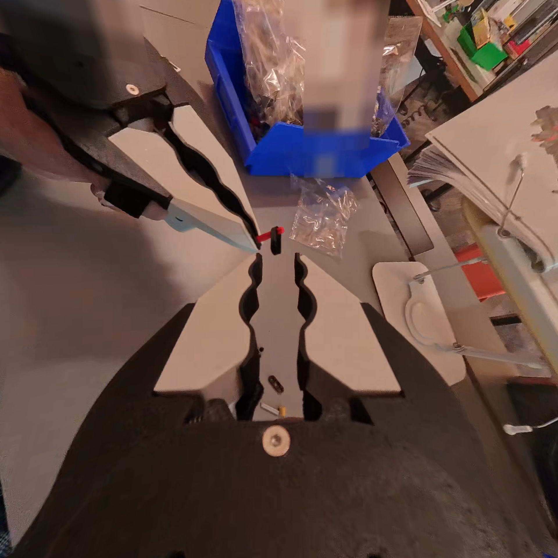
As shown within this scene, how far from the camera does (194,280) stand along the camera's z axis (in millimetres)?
274

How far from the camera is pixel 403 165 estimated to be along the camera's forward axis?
596 millimetres

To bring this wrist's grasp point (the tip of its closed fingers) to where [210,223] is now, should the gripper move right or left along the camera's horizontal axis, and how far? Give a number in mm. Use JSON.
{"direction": "left", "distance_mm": 44}

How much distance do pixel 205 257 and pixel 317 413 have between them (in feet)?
0.76

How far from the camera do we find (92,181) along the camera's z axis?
15.4cm

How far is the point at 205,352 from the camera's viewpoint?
2.87 inches

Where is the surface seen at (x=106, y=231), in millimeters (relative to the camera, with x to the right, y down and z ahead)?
(-184, -51, 250)

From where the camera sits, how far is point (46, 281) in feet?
0.70

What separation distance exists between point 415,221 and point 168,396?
60.3 cm

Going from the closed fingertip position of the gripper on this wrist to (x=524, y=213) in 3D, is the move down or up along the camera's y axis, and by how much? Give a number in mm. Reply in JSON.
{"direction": "up", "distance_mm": 55}

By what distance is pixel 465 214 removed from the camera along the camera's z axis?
29.0 centimetres

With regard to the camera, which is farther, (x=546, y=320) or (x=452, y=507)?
(x=546, y=320)

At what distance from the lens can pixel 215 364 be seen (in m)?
0.07

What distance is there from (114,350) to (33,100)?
0.19 metres

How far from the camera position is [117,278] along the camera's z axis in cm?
24.1

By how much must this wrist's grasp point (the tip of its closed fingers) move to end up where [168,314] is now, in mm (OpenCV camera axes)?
(-118, 53, 98)

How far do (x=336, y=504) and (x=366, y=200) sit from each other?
506mm

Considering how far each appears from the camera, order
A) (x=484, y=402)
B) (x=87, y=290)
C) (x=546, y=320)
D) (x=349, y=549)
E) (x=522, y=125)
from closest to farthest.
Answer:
1. (x=349, y=549)
2. (x=87, y=290)
3. (x=546, y=320)
4. (x=522, y=125)
5. (x=484, y=402)

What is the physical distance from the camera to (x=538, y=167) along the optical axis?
0.843 feet

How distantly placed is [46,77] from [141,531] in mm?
171

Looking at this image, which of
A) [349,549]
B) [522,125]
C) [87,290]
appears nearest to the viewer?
[349,549]

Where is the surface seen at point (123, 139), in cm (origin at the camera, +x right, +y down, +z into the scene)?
(-8.2, -7.4, 12.4)

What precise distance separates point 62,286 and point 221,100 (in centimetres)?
32.0

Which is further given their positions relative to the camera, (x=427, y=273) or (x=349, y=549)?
(x=427, y=273)

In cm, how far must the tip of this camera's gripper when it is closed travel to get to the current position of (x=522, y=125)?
35.6

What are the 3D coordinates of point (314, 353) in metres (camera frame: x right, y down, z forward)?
(0.011, 0.023, 0.073)

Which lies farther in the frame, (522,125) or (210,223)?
(522,125)
